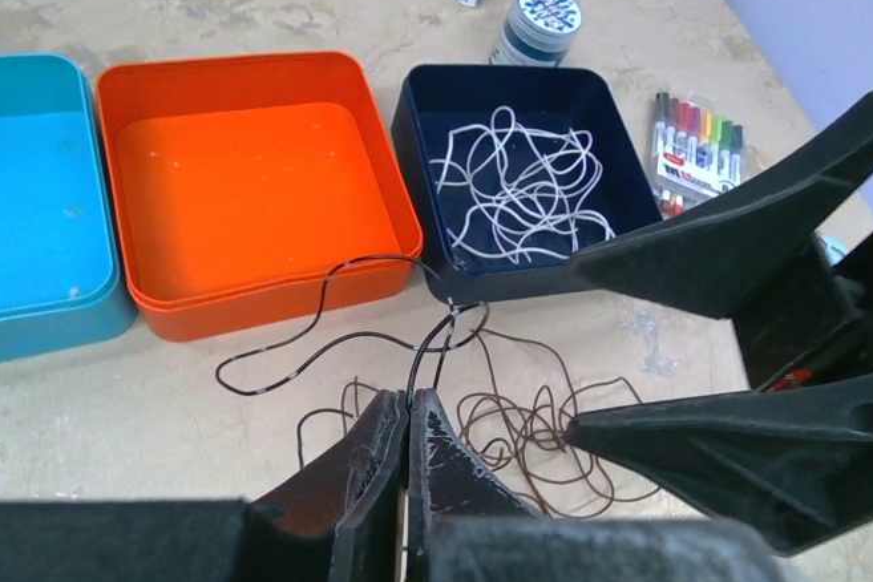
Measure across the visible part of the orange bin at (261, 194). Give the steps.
True span ≈ 19.5 cm
Opposite edges: (237, 57), (285, 318)
Apparent span = √((285 − 237)² + (318 − 57)²) = 265 px
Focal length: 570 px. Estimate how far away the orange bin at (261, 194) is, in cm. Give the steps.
Depth = focal length × true span ÷ apparent span = 570 × 19.5 ÷ 265 = 41.9 cm
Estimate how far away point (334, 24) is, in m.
0.521
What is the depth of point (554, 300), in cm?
46.0
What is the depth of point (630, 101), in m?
0.579
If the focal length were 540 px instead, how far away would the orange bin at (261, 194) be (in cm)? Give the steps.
Depth = focal length × true span ÷ apparent span = 540 × 19.5 ÷ 265 = 39.7 cm
